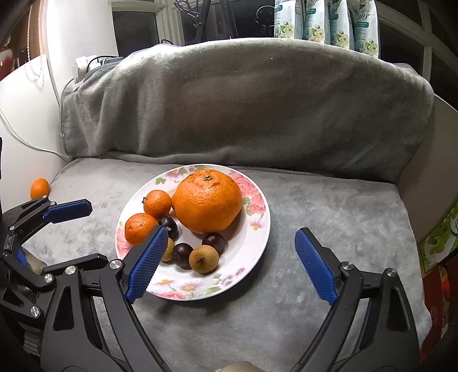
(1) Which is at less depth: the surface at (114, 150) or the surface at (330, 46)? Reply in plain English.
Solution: Between the surface at (114, 150) and the surface at (330, 46), the one closer to the camera is the surface at (330, 46).
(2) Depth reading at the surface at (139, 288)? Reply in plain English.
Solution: The range from the camera to the surface at (139, 288) is 0.064 m.
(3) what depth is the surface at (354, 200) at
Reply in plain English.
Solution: The distance between the lens and the surface at (354, 200) is 0.202 m.
